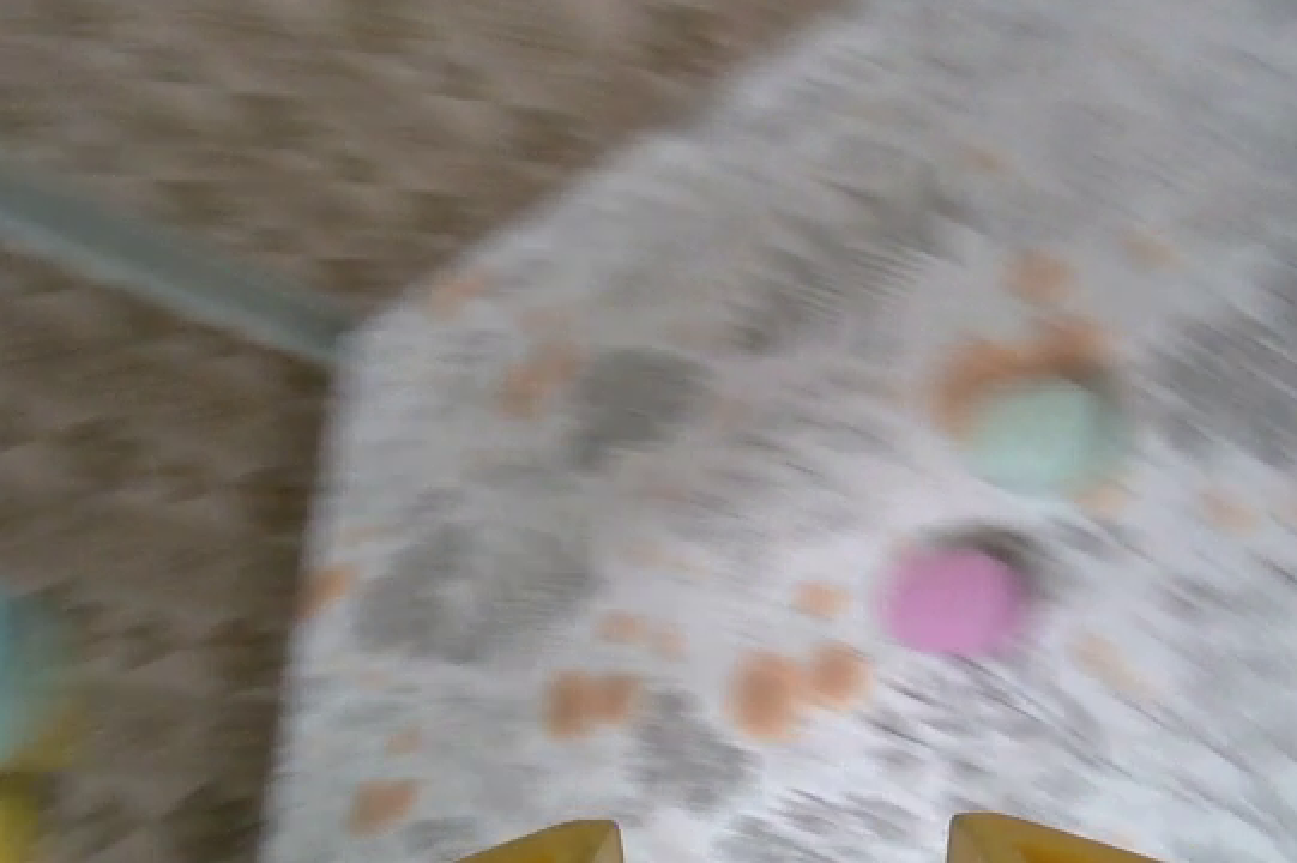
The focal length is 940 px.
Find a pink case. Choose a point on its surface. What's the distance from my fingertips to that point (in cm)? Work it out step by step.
Where the fingertips would meet: pixel (786, 859), depth ~ 9.3 cm
Pink case: pixel (952, 595), depth ~ 36.7 cm
Forward = object depth - fingertip depth = 36.7 - 9.3 = 27.4 cm
Right of the fingertips ~ 6.9 cm
Down from the fingertips ~ 0.1 cm
Straight-line distance = sqrt(forward**2 + right**2 + down**2) = sqrt(27.4**2 + 6.9**2 + 0.1**2) = 28.3 cm
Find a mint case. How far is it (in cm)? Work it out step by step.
Pixel: (1048, 432)
Opposite edges: (1040, 382), (1040, 495)
Size in pixels = 495 - 382 = 113 px
Physical size ~ 4.4 cm
Distance from the camera = focal length * physical size / size in pixels = 940 * 4.4 / 113 = 36.6 cm
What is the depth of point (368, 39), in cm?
62.0
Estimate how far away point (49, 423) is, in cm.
73.7
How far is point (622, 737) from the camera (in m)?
0.501
